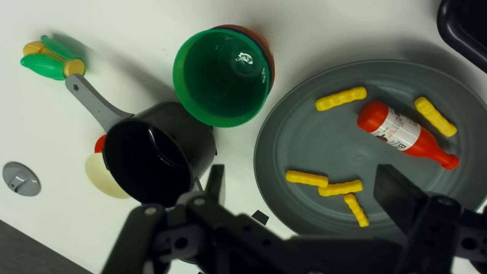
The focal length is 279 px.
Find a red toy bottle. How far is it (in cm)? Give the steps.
Location: (399, 131)
Endpoints: (361, 110), (457, 164)
Apparent size = √((457 − 361)² + (164 − 110)²) = 110 px
Real size ≈ 10.8 cm
Depth = focal length × real size / apparent size = 279 × 10.8 / 110 = 27.4 cm
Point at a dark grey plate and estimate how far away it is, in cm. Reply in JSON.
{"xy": [281, 110], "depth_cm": 31.1}
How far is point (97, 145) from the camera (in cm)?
41.5
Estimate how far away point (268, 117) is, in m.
0.309
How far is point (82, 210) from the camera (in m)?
0.511
